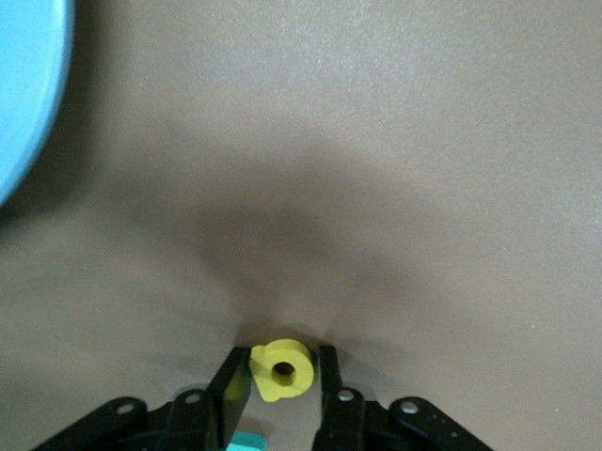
pixel column 451, row 122 depth value: 5.0 inches
dist pixel column 221, row 136 to pixel column 376, row 226: 2.6 inches
pixel column 356, row 94 camera range: 4.9 inches
depth to pixel column 187, row 29: 4.6 inches
pixel column 405, row 269 depth: 5.7 inches
